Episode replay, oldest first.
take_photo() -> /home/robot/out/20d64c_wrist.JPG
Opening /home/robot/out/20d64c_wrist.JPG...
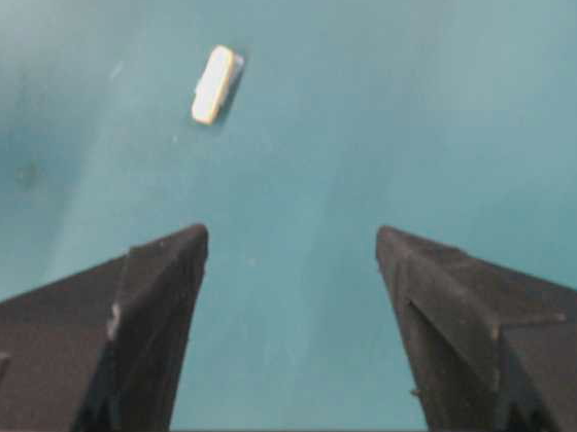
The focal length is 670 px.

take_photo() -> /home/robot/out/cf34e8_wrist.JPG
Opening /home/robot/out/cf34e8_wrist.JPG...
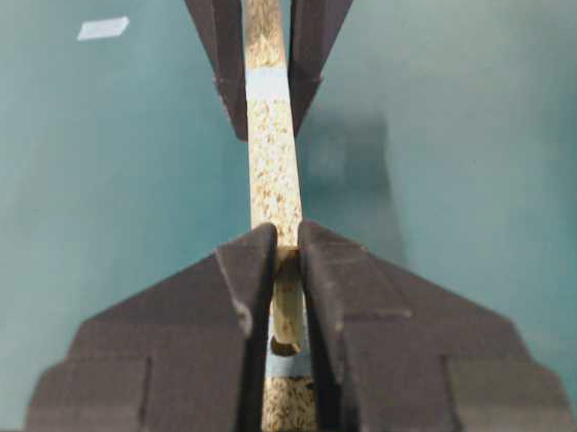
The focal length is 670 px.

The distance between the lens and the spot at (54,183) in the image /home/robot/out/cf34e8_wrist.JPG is 29 centimeters.
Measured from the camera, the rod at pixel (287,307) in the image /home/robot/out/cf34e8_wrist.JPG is 16 centimeters away.
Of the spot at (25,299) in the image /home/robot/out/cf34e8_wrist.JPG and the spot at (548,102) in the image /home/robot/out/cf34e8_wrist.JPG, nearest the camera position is the spot at (25,299) in the image /home/robot/out/cf34e8_wrist.JPG.
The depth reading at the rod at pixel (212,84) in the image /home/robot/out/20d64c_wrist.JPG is 21 centimeters.
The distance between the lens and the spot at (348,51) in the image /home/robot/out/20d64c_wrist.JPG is 22 centimeters.
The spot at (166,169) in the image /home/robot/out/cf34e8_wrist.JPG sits 29 centimeters from the camera.
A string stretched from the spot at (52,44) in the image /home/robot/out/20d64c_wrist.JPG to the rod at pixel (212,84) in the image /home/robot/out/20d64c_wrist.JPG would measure 5 centimeters.
